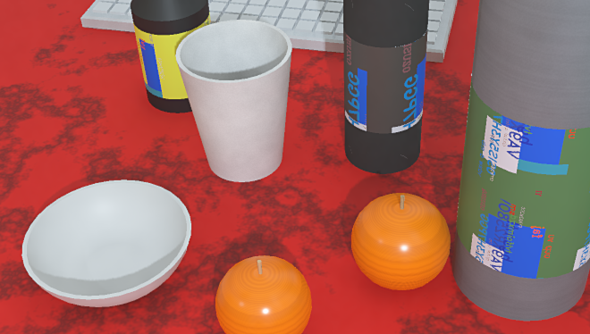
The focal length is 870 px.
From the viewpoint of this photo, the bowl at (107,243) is 62.3 centimeters away.
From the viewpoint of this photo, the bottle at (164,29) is 69.3 centimeters away.
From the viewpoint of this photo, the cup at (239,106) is 61.5 centimeters away.
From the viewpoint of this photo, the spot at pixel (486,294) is 55.6 centimeters away.
